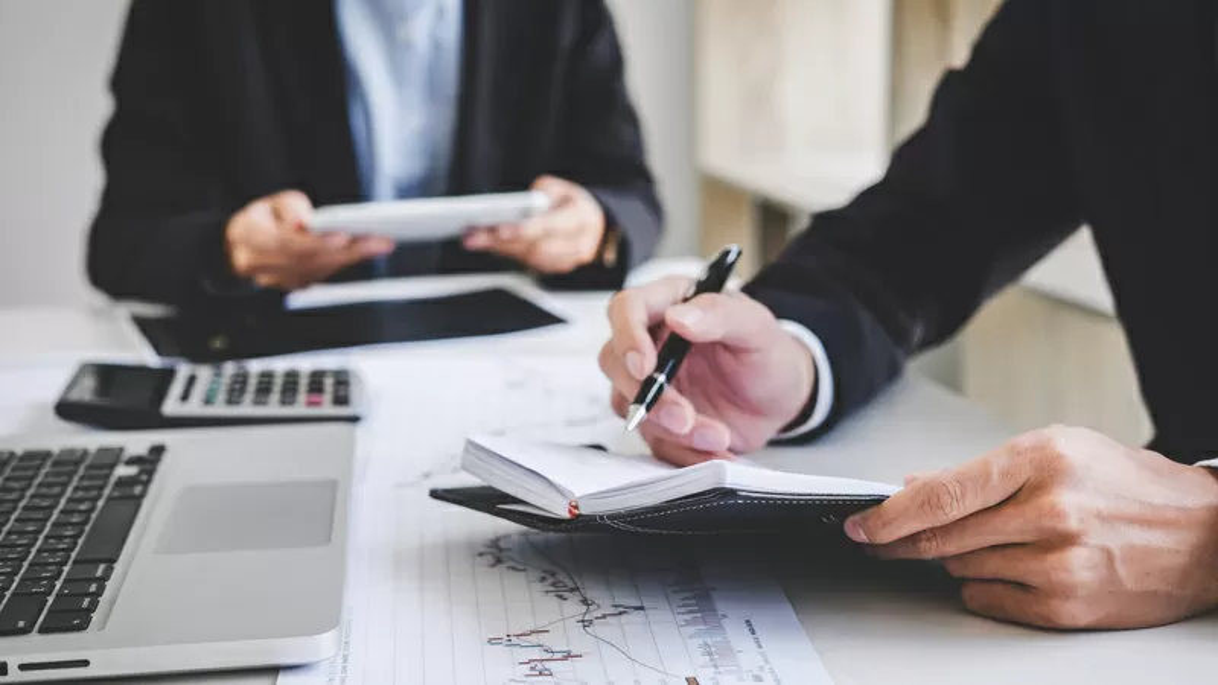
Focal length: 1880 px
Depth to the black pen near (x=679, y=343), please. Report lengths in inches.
~37.5 inches.

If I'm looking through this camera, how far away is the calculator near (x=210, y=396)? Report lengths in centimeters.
~107.3 centimeters.

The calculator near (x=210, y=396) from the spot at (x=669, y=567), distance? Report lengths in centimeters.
~34.6 centimeters.

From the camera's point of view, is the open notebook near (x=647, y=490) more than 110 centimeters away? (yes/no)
No.

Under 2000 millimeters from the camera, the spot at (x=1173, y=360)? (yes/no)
Yes.

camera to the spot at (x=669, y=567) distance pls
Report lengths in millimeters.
~848 millimeters.

